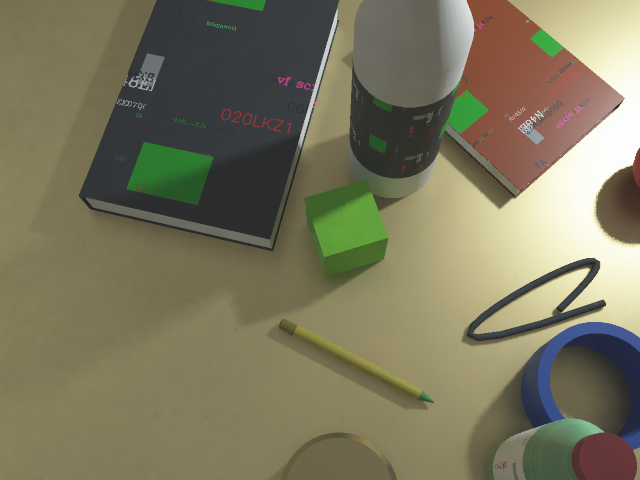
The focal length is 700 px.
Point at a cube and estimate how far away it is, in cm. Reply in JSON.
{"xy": [346, 227], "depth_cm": 53.9}
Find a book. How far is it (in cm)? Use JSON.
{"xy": [523, 97], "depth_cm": 61.5}
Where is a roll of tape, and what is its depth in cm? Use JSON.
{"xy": [595, 340], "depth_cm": 53.0}
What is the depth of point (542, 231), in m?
0.590
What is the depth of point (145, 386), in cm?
55.1
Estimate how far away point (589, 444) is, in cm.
36.9
